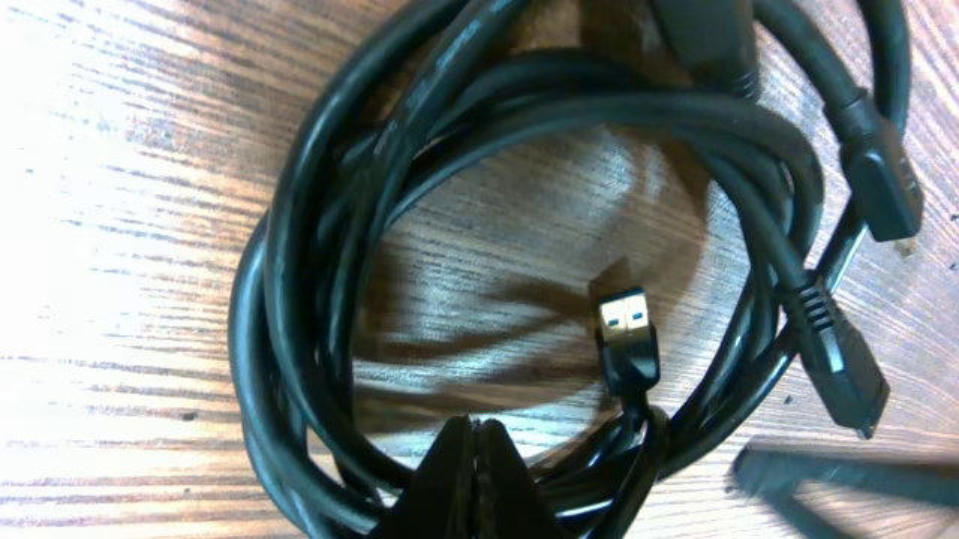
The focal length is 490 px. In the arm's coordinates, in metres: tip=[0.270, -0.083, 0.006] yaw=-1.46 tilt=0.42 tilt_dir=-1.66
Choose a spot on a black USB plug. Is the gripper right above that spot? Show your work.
Black USB plug: pixel (841, 364)
Spot straight below the gripper: (438, 371)
Error right in the picture ≈ 0.081 m
Error up in the picture ≈ 0.005 m
Picture right, in the arm's axes = (cos(yaw), sin(yaw)) = (cos(-1.46), sin(-1.46)) = (0.111, -0.994)
Picture up, in the arm's axes = (-sin(yaw), cos(yaw)) = (0.994, 0.111)
Move = error right * picture right + error up * picture up = 0.081 * (0.111, -0.994) + 0.005 * (0.994, 0.111) = (0.014, -0.080) m
Goal = tip + move = (0.270, -0.083) + (0.014, -0.080) = (0.284, -0.163) m
Length of the move = sqrt(0.014^2 + (-0.080)^2) = 0.081 m
Lined up (within 0.02 m)? 0.081 >= 0.02, so no
